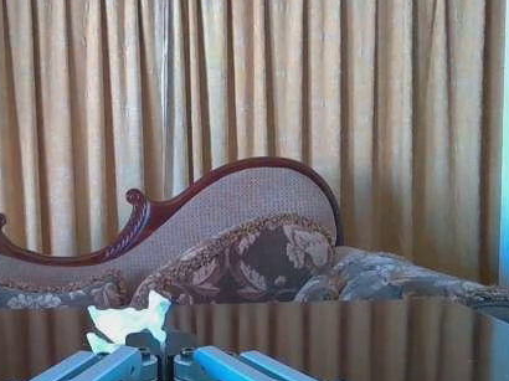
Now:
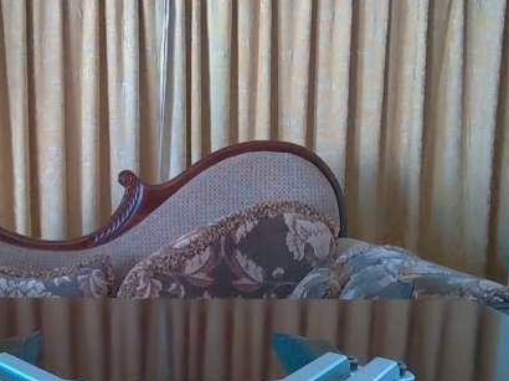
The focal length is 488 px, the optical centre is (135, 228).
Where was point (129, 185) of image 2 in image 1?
[137, 203]
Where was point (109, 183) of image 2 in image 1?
[116, 200]
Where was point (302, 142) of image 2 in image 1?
[298, 156]
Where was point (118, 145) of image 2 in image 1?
[123, 164]
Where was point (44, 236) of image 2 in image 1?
[55, 253]
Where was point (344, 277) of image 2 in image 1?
[341, 283]
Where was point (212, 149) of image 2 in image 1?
[213, 166]
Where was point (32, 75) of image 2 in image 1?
[40, 100]
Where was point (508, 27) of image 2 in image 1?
[488, 43]
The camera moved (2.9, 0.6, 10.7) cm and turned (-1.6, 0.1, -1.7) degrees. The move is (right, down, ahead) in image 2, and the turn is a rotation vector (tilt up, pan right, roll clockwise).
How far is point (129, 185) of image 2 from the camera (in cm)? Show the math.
In image 1: (137, 203)
Lens distortion: small
With the camera's turn undone = (137, 203) rotated by (1.6, -0.1, 1.7) degrees = (137, 189)
Parallax in x = 137 − 129 = 8 px, too small to triangulate
Depth by eye ≈ 182.0 cm
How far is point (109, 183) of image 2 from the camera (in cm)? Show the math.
In image 1: (116, 200)
Lens distortion: small
With the camera's turn undone = (116, 200) rotated by (1.6, -0.1, 1.7) degrees = (116, 186)
Parallax in x = 116 − 109 = 7 px, too small to triangulate
Depth by eye ≈ 234.1 cm
